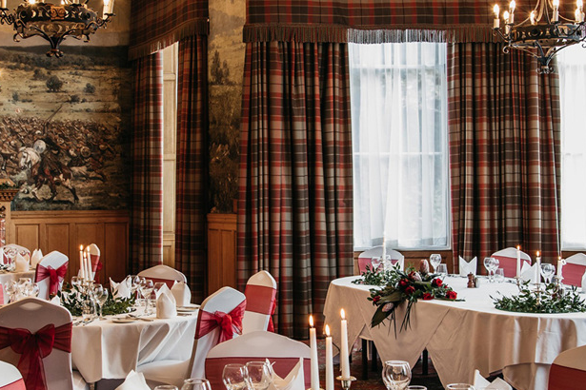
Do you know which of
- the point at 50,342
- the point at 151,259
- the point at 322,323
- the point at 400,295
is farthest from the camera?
the point at 151,259

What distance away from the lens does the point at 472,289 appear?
620 centimetres

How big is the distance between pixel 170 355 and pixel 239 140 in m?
4.17

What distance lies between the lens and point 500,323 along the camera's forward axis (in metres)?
5.04

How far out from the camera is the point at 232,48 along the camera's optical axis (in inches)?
365

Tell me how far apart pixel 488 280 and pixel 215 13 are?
15.5 feet

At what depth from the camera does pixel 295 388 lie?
289 centimetres

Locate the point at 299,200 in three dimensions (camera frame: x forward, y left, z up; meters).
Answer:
(8.87, -0.07, -0.06)

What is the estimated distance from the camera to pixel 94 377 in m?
4.95

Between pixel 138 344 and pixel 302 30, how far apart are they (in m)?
4.75

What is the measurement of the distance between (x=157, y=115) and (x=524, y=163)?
4.83m

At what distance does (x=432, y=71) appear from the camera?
9392 mm

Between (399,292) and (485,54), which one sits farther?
(485,54)

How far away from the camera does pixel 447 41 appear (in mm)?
8931

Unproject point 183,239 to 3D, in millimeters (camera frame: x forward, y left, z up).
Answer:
(9970, 1325, -538)

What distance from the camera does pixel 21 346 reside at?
437 cm

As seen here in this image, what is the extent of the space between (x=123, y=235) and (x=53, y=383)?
720cm

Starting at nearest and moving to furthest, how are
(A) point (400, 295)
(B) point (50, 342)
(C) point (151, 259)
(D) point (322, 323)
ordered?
(B) point (50, 342) → (A) point (400, 295) → (D) point (322, 323) → (C) point (151, 259)

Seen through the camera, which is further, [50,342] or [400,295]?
[400,295]

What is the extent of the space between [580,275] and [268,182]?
3.42 meters

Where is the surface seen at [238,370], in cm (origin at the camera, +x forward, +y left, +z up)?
(268, 18, -58)

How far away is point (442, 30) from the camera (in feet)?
29.3

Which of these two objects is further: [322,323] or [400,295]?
[322,323]
